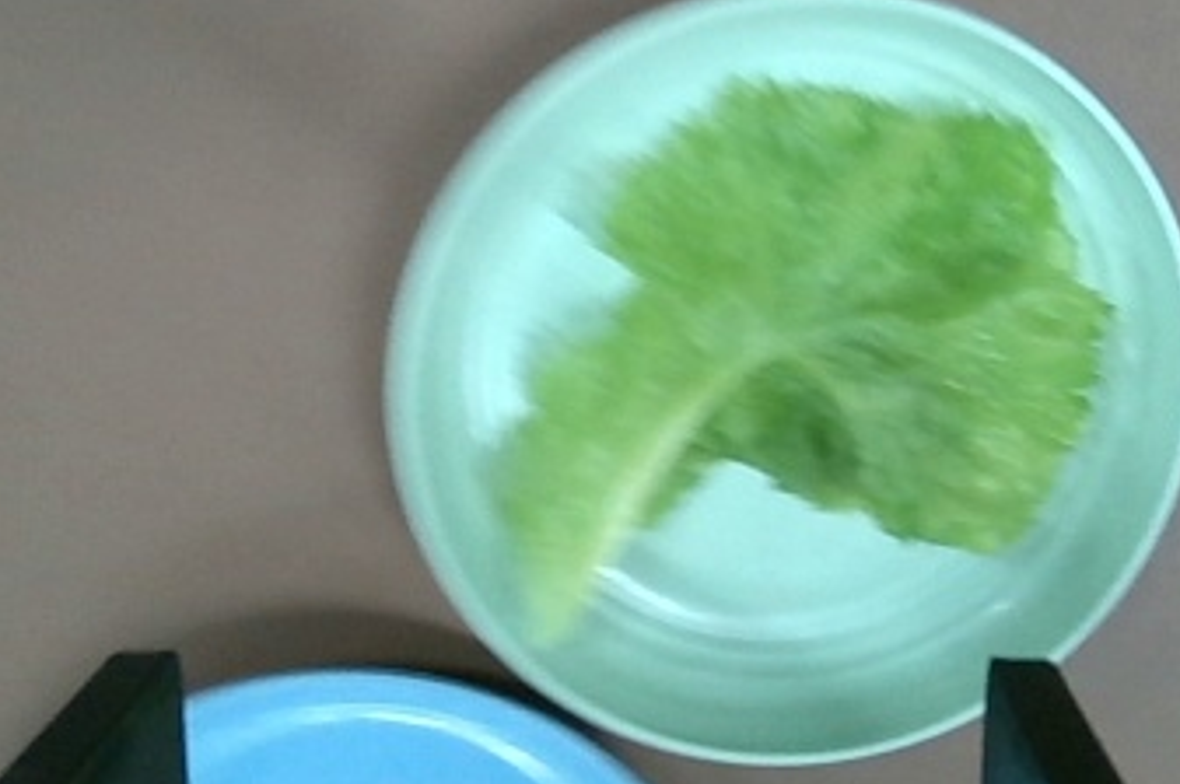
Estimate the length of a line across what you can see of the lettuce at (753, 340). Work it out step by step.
True size ≈ 14.1 cm
Opposite edges: (531, 386), (1079, 273)
Size in the image = sqrt((1079 - 531)^2 + (386 - 273)^2) = 560 px
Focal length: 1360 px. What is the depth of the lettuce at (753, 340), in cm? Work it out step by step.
Distance = focal length * true size / size in the image = 1360 * 14.1 / 560 = 34.2 cm
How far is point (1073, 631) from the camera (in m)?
0.345
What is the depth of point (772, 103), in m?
0.333
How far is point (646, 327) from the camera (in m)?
0.337
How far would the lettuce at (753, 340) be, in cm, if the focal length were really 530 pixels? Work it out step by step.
Distance = focal length * true size / size in the image = 530 * 14.1 / 560 = 13.3 cm
